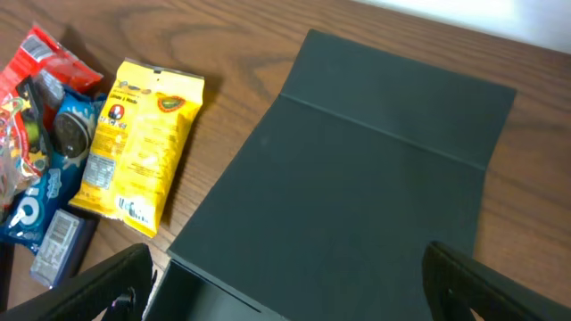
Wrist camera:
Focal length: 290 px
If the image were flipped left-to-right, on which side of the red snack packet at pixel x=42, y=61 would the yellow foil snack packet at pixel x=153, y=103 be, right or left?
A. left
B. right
A.
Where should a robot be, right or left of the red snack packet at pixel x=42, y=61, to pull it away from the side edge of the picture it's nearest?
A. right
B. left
A.
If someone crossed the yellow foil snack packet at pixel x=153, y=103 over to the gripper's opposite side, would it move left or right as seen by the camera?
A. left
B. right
B.
